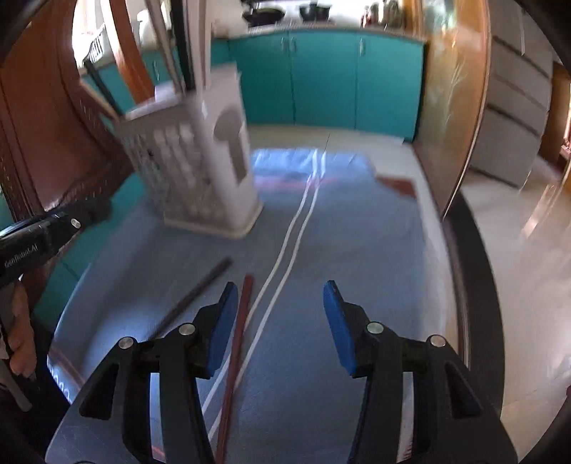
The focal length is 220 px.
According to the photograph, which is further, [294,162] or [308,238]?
[294,162]

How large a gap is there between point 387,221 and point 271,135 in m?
1.417

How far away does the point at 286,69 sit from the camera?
1142mm

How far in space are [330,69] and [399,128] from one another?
0.611 metres

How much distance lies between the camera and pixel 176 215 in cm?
24.6

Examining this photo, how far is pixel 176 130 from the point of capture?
150 millimetres

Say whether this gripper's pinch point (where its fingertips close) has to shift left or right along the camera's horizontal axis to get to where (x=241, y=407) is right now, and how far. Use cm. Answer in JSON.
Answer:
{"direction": "left", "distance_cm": 3.2}

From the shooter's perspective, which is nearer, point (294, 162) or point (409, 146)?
point (294, 162)

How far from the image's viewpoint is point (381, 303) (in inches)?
6.74

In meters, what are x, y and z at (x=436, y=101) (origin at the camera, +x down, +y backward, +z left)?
(-0.703, -0.801, -0.836)

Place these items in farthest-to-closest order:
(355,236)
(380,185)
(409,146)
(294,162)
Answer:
1. (409,146)
2. (294,162)
3. (380,185)
4. (355,236)

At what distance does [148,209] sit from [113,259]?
0.321 feet

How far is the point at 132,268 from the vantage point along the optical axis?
0.232 metres

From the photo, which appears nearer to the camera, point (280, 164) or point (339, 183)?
point (339, 183)

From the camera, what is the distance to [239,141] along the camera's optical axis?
0.634ft

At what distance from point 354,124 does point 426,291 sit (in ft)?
4.752

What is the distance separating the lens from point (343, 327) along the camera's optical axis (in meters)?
0.079

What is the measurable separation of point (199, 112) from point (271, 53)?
56.12 inches

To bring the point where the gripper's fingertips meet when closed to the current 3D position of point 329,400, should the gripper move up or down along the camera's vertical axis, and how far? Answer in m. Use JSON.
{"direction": "down", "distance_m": 0.089}

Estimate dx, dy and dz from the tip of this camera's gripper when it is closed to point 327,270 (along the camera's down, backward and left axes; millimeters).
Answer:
(-1, -74, -42)

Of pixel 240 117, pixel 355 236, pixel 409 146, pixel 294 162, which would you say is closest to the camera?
pixel 240 117

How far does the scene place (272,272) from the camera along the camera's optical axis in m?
0.213

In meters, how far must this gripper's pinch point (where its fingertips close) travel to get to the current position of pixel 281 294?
0.069

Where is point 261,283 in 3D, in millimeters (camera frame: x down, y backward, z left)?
(48, -206, 19)

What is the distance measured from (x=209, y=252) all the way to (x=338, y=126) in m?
1.449

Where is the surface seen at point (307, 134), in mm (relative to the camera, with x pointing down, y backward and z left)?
(-686, -1425, -182)

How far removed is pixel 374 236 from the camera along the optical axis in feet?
0.704
